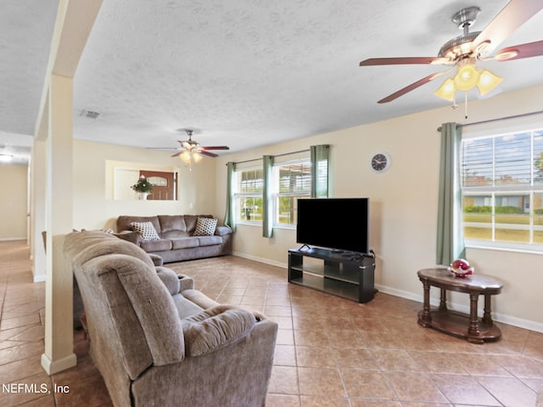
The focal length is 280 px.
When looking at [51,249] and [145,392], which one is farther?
[51,249]

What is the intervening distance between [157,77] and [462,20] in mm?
2417

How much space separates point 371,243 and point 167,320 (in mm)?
3443

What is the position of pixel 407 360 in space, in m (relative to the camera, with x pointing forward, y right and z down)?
(2.23, 1.10, 1.27)

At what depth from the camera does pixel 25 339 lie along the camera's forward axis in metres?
2.44

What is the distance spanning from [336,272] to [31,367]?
3342mm

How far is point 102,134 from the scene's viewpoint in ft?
15.5

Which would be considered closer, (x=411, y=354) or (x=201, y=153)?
(x=411, y=354)

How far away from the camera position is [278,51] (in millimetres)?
2147

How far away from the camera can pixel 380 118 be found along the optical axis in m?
3.82

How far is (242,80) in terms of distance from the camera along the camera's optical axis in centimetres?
265

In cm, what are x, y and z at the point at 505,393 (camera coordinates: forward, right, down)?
(187, 157, 127)

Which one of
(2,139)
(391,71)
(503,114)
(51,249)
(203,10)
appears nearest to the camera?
(203,10)

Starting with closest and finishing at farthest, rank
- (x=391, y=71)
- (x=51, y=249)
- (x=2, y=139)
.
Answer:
1. (x=51, y=249)
2. (x=391, y=71)
3. (x=2, y=139)

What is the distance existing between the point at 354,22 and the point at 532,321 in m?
3.30

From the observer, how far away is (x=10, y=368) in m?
2.03

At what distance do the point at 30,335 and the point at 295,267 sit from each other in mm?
3156

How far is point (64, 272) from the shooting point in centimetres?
203

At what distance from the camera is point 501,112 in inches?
118

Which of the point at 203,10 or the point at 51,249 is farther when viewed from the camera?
the point at 51,249

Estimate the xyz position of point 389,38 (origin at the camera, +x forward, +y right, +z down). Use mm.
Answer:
(1981, 845, -1181)

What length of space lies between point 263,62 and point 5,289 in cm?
452

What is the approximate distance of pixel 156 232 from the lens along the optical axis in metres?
5.83
